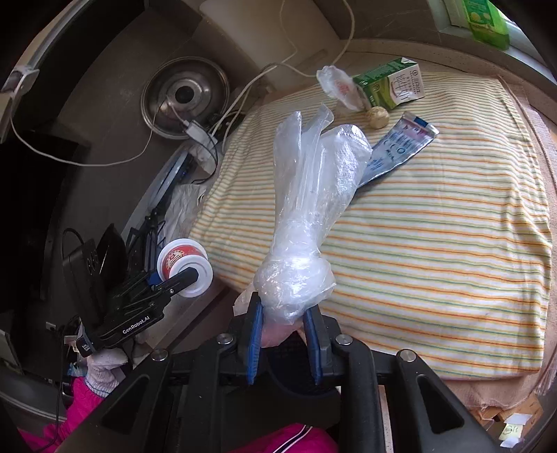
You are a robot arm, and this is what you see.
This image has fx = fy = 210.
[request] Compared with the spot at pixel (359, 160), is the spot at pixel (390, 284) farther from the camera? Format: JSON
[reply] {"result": true}
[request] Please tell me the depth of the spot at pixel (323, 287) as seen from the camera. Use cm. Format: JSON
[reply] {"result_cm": 10.7}
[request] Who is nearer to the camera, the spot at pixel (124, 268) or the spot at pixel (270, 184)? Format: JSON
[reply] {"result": "spot at pixel (270, 184)"}
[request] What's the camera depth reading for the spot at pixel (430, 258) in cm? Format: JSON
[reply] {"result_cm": 15.6}
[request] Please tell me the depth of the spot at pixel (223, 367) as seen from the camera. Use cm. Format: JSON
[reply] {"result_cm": 6.6}
